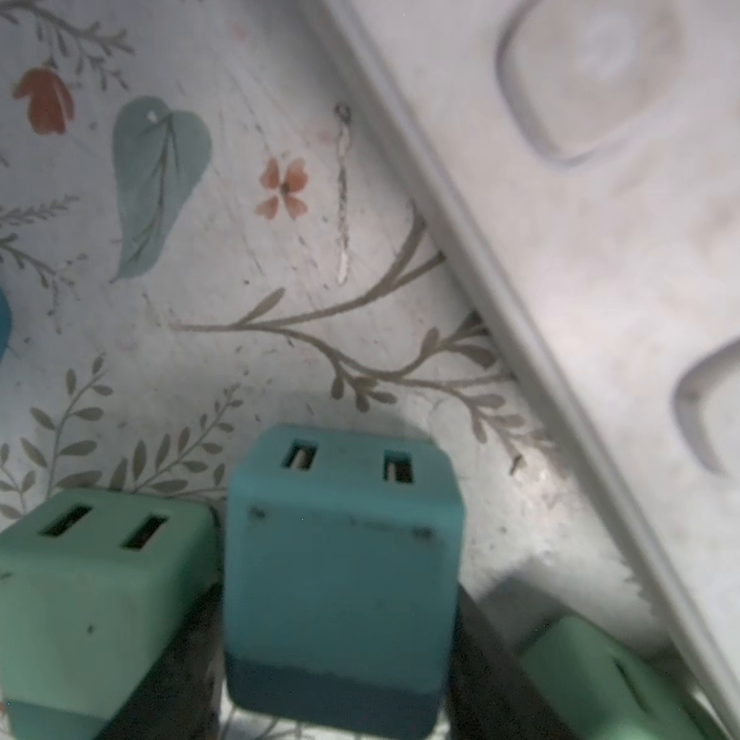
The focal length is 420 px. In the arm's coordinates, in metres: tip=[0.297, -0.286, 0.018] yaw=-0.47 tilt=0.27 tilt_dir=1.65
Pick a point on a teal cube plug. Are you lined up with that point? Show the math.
Teal cube plug: pixel (343, 564)
Where the gripper would land: (329, 610)
Gap right in the picture ~ 0.005 m
Gap up in the picture ~ 0.026 m
Picture right, in the arm's axes = (cos(yaw), sin(yaw)) = (cos(-0.47), sin(-0.47)) = (0.892, -0.453)
Picture up, in the arm's axes = (-sin(yaw), cos(yaw)) = (0.453, 0.892)
Move = gap right * picture right + gap up * picture up = 0.005 * (0.892, -0.453) + 0.026 * (0.453, 0.892) = (0.016, 0.021) m
New position = tip + move = (0.297, -0.286) + (0.016, 0.021) = (0.313, -0.265) m
Length of the move = sqrt(0.016**2 + 0.021**2) = 0.026 m
Lined up (within 0.02 m)? 0.026 >= 0.02, so no
